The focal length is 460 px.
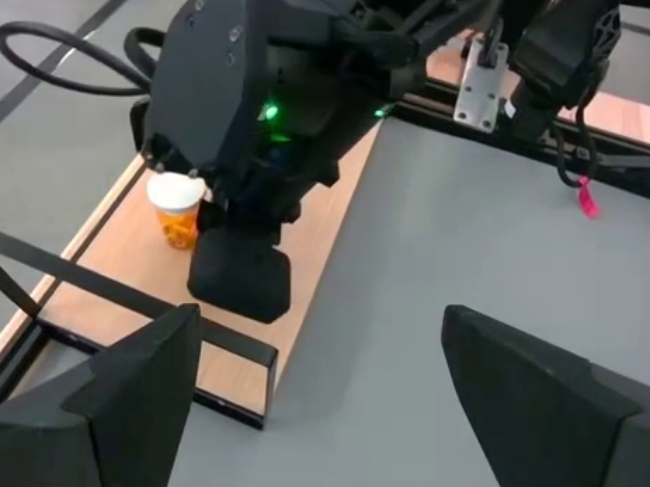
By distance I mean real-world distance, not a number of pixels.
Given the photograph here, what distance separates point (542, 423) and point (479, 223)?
0.46 metres

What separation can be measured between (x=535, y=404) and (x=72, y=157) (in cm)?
173.3

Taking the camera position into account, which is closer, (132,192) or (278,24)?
(278,24)

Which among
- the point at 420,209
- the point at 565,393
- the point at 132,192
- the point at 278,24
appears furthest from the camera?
the point at 420,209

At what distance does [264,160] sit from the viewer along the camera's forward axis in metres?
0.26

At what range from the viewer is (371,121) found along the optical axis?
24.6 centimetres

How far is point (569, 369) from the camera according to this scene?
75 mm

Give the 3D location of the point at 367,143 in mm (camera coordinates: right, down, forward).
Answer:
(43, -107, 493)

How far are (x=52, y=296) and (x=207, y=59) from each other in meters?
0.27

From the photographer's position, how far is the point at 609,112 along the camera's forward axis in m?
0.64

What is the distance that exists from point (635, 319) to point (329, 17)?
449mm

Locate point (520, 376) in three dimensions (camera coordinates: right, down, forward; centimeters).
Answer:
(3.3, 2.3, 8.0)

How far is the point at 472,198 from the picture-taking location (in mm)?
530

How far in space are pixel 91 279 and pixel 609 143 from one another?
24.29 inches

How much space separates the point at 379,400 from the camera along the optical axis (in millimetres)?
391

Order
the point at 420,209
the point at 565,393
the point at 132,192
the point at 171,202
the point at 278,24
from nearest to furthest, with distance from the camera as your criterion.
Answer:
the point at 565,393 → the point at 278,24 → the point at 171,202 → the point at 132,192 → the point at 420,209

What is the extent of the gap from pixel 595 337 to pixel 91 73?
1927mm

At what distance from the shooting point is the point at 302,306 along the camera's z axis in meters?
0.38

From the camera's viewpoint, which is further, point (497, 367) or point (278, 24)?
point (278, 24)

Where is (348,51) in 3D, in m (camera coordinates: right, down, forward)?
(0.010, -0.084, 0.199)

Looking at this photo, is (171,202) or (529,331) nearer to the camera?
(171,202)

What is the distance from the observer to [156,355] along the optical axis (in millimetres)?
75

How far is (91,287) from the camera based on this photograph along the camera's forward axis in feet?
0.72
